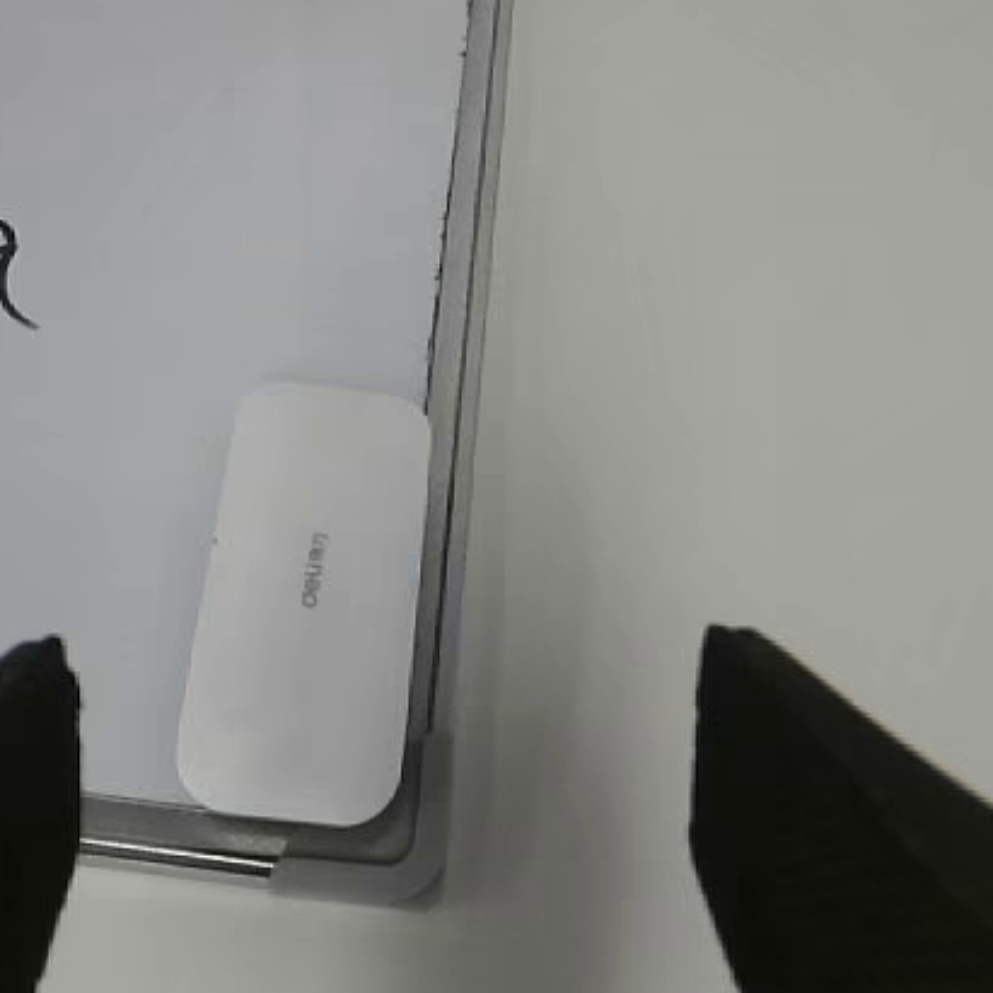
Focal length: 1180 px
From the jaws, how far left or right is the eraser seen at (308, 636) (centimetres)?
left: 1.8 cm
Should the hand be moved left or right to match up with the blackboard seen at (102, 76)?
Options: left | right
left
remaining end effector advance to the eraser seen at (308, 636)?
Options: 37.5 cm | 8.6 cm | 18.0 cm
18.0 cm
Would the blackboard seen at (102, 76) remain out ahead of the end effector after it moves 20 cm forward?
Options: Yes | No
Yes
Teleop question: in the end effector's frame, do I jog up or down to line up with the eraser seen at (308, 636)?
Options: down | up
down
